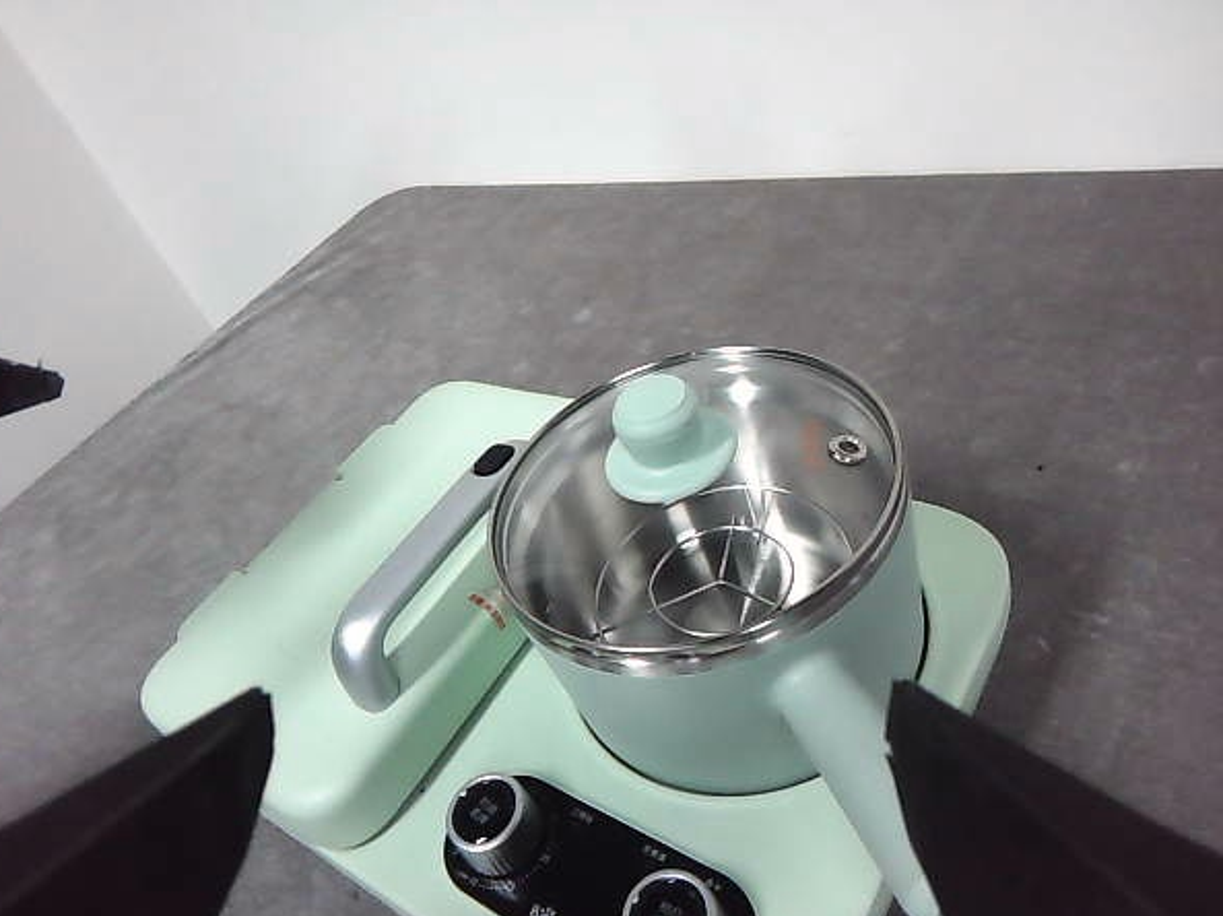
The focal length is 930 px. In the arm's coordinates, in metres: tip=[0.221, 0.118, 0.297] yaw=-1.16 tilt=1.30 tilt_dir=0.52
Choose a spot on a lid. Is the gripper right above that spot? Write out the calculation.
Lid: at (698, 498)
Where the gripper would land: below the image
Error right in the image ≈ 0.000 m
Error up in the image ≈ 0.195 m
Image right, in the arm's axes = (cos(yaw), sin(yaw)) = (cos(-1.16), sin(-1.16)) = (0.399, -0.917)
Image up, in the arm's axes = (-sin(yaw), cos(yaw)) = (0.917, 0.399)
Move = error right * image right + error up * image up = 0.000 * (0.399, -0.917) + 0.195 * (0.917, 0.399) = (0.179, 0.078) m
Goal = tip + move = (0.221, 0.118) + (0.179, 0.078) = (0.400, 0.196) m
Distance to move = sqrt(0.179^2 + 0.078^2) = 0.195 m
Lined up (within 0.02 m)? 0.195 >= 0.02, so no
